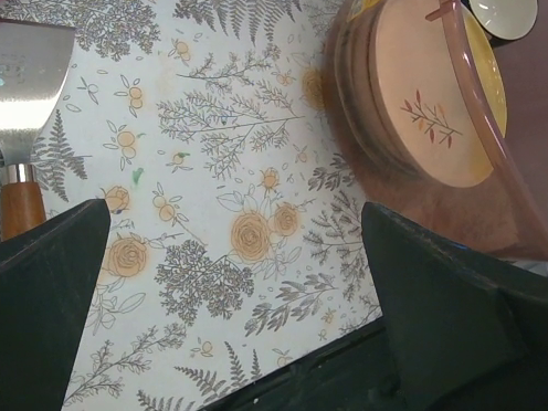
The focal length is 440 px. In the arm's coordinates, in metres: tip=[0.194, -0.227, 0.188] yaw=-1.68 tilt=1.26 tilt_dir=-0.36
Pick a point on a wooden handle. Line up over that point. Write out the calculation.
Wooden handle: at (21, 199)
Where the gripper would land: (76, 248)
Gap right in the picture ≈ -0.041 m
Gap up in the picture ≈ 0.024 m
Picture right, in the arm's axes = (cos(yaw), sin(yaw)) = (cos(-1.68), sin(-1.68)) = (-0.109, -0.994)
Picture up, in the arm's axes = (-sin(yaw), cos(yaw)) = (0.994, -0.109)
Move = gap right × picture right + gap up × picture up = -0.041 × (-0.109, -0.994) + 0.024 × (0.994, -0.109) = (0.028, 0.038) m
Goal = tip + move = (0.194, -0.227) + (0.028, 0.038) = (0.222, -0.189) m
Length of the move = √(0.028² + 0.038²) = 0.047 m
Lined up already (within 0.02 m)? 0.047 ≥ 0.02, so no
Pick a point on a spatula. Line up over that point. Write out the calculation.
Spatula: at (4, 66)
Where the gripper would land: (76, 248)
Gap right in the picture ≈ -0.059 m
Gap up in the picture ≈ 0.107 m
Picture right, in the arm's axes = (cos(yaw), sin(yaw)) = (cos(-1.68), sin(-1.68)) = (-0.109, -0.994)
Picture up, in the arm's axes = (-sin(yaw), cos(yaw)) = (0.994, -0.109)
Move = gap right × picture right + gap up × picture up = -0.059 × (-0.109, -0.994) + 0.107 × (0.994, -0.109) = (0.113, 0.047) m
Goal = tip + move = (0.194, -0.227) + (0.113, 0.047) = (0.307, -0.180) m
Length of the move = √(0.113² + 0.047²) = 0.122 m
Lined up already (within 0.02 m)? 0.122 ≥ 0.02, so no
